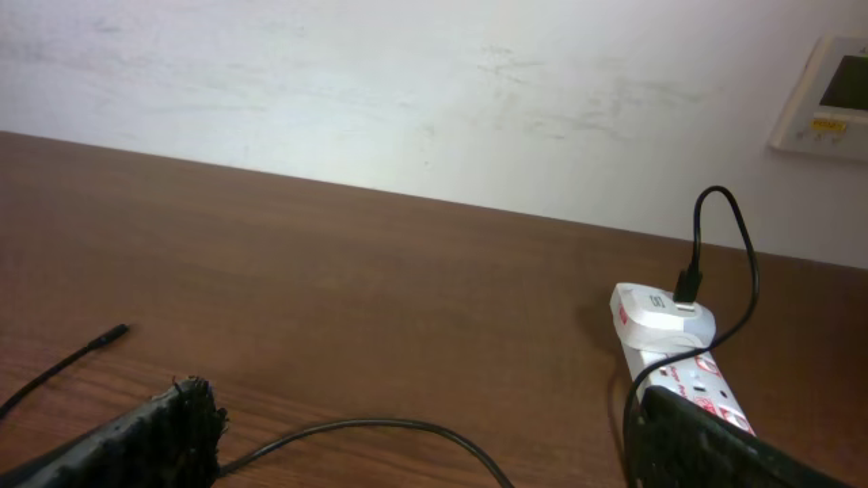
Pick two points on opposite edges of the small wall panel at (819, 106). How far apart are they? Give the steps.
True span ≈ 13.1 cm
Endpoints: (819, 41), (819, 156)
Span in the image = 156 − 41 = 115 px
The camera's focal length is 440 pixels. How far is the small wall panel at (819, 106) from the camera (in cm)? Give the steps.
Distance from the camera = focal length × true span ÷ span in the image = 440 × 13.1 ÷ 115 = 50.1 cm
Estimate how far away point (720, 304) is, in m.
0.473
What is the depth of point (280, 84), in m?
0.600
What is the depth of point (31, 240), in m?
0.442
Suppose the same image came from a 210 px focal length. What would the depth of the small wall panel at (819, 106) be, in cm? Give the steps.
Distance from the camera = focal length × true span ÷ span in the image = 210 × 13.1 ÷ 115 = 23.9 cm
